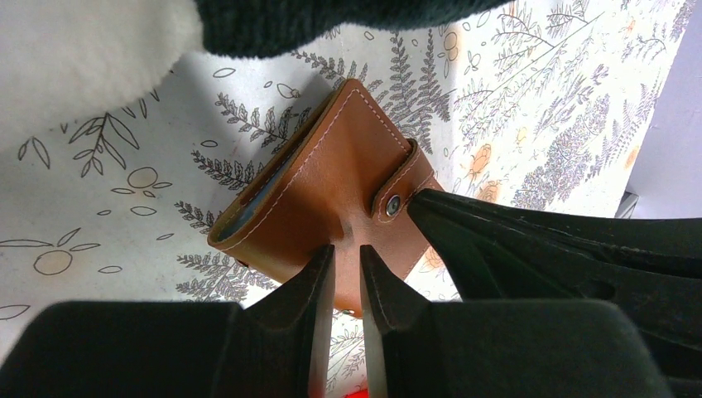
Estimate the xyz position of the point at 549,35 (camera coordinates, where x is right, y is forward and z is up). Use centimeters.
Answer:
(11.9, 21.4, 10.2)

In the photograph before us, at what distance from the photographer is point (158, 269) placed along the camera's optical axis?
0.402 ft

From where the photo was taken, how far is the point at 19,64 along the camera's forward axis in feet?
0.267

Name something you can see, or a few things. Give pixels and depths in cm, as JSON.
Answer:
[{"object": "strap", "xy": [409, 178], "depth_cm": 15.5}, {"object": "snap", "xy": [392, 205], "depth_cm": 15.4}]

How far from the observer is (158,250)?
0.393ft

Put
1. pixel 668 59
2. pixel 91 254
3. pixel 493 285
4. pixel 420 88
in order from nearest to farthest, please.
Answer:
pixel 91 254 < pixel 493 285 < pixel 420 88 < pixel 668 59

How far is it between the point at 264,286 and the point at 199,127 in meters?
0.075

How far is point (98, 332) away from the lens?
0.106 ft

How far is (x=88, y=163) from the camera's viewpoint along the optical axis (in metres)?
0.097

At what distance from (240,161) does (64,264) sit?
60mm

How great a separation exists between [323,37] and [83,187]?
0.088 metres

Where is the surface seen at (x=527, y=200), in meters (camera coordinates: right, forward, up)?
(0.146, 0.296, 0.002)

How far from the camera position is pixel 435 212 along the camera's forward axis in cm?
14.7

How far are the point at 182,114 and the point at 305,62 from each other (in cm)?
4.5

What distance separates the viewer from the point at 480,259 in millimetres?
140

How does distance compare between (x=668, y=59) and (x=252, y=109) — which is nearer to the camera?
(x=252, y=109)

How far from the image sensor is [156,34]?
9.5cm
